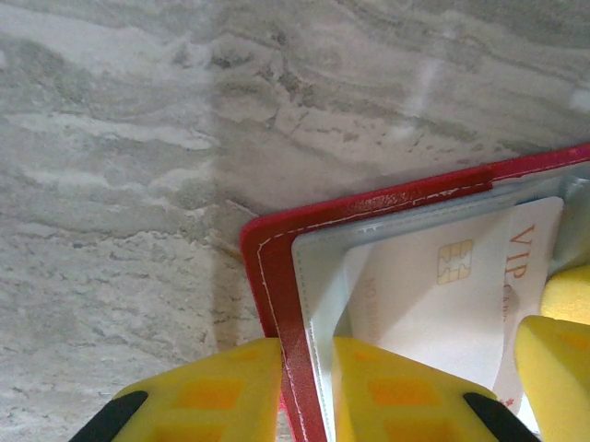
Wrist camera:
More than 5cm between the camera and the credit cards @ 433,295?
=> Yes
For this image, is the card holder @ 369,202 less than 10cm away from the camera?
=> Yes
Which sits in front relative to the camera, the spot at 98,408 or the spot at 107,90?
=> The spot at 107,90
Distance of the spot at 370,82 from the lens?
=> 6.9cm
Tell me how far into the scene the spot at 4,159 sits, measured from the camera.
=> 6.3cm
